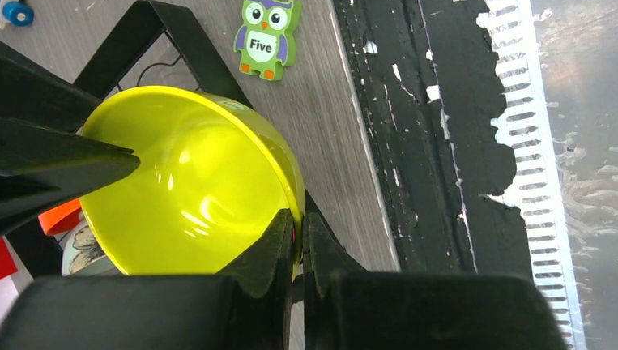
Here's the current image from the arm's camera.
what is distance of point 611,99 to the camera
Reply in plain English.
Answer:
Point 611,99 has a depth from the camera of 9.4 inches.
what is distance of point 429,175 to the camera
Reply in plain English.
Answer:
Point 429,175 has a depth from the camera of 11.8 inches.
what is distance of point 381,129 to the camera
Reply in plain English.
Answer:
Point 381,129 has a depth from the camera of 12.0 inches.
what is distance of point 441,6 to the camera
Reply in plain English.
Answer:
Point 441,6 has a depth from the camera of 10.2 inches.
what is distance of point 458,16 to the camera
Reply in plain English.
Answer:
Point 458,16 has a depth from the camera of 10.1 inches.
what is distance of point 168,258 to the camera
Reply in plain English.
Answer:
Point 168,258 has a depth from the camera of 7.4 inches.
